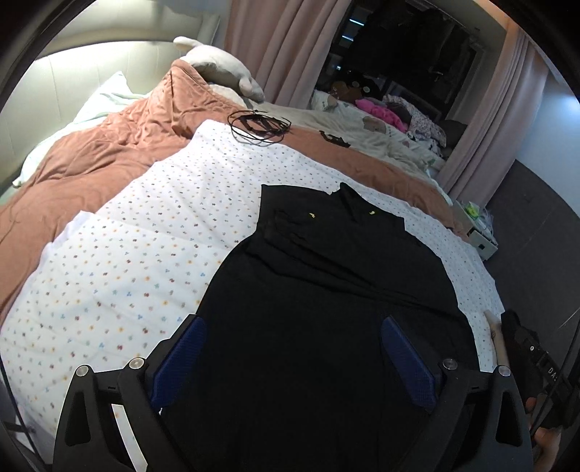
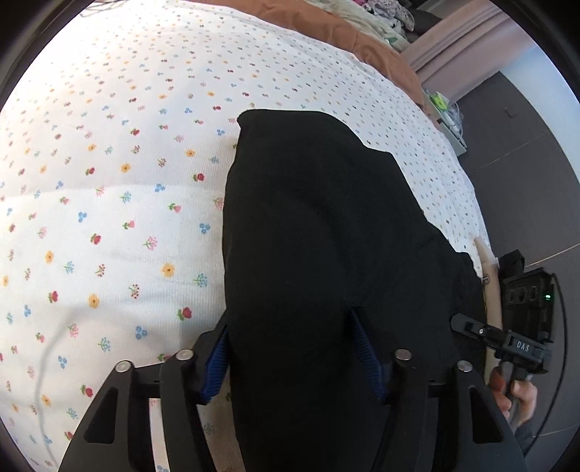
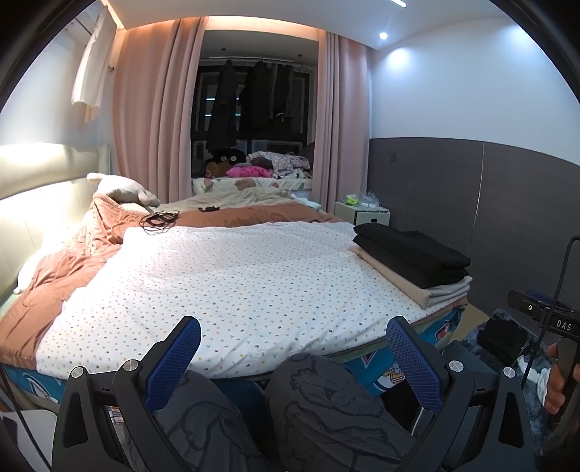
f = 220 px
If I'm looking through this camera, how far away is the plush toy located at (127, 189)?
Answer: 1.062 meters
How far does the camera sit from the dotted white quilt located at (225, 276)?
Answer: 0.647 meters
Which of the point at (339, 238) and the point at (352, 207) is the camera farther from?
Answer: the point at (352, 207)
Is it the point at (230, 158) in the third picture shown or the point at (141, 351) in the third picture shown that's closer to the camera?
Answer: the point at (141, 351) in the third picture shown
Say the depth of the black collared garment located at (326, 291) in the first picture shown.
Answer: 0.355 meters
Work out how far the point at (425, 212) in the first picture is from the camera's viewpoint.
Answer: 0.751 meters
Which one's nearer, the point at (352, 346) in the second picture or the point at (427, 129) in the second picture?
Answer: the point at (352, 346) in the second picture
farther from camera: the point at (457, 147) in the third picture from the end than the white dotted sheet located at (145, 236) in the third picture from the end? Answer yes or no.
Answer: yes
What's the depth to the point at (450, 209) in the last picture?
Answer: 1.320 meters
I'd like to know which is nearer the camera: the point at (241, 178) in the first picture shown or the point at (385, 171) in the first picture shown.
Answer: the point at (241, 178) in the first picture shown
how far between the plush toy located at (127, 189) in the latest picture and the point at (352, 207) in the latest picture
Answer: 1.781 meters
